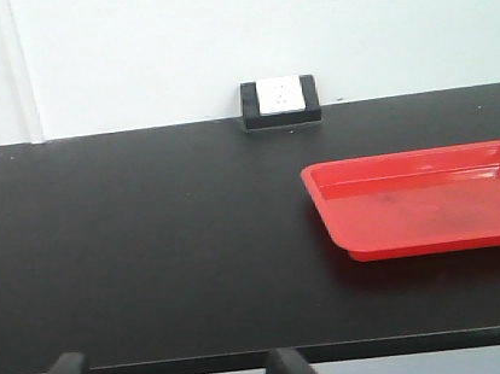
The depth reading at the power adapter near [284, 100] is 116.1 centimetres.
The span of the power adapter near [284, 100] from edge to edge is 14.4 centimetres.
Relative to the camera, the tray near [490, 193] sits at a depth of 81.7 centimetres.
